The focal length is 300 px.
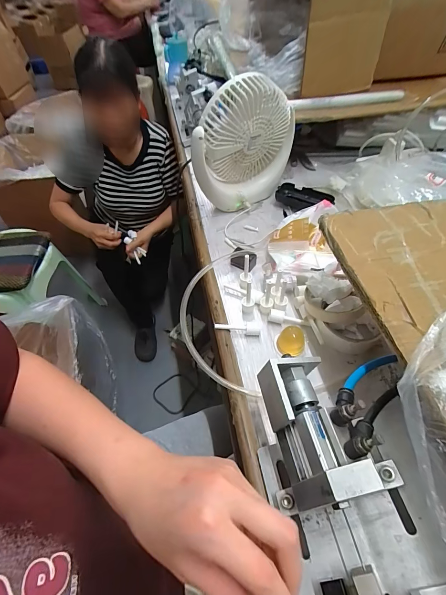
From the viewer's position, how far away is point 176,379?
116.5 centimetres

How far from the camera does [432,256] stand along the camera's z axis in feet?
1.015

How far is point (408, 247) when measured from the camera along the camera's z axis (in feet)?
1.043

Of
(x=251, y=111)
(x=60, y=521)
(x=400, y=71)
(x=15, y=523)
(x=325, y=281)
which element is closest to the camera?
(x=15, y=523)

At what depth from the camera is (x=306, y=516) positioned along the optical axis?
275 mm

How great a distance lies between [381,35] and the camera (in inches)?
23.30

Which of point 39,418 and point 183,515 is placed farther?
point 39,418

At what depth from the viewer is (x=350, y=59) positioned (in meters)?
0.625

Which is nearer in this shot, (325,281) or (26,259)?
(325,281)

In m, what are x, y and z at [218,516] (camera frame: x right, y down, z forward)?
(-0.003, 0.126, 0.172)

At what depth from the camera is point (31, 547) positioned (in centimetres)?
17.0

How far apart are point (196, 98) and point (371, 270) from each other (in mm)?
697

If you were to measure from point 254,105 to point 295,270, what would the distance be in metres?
0.278

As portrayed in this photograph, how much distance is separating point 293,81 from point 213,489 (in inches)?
28.18

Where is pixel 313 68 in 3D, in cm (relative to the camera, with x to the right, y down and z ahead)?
(19.0, -48.3, 63.0)

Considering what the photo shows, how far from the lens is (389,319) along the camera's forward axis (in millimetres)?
261

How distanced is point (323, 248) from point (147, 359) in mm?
901

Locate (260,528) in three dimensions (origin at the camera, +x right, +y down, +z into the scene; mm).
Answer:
(23, 137, 178)

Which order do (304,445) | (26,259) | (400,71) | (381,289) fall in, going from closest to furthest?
1. (304,445)
2. (381,289)
3. (400,71)
4. (26,259)

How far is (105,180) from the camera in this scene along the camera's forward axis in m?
1.002

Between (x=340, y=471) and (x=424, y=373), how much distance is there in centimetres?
9.6

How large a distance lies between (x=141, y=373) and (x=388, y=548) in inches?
42.10
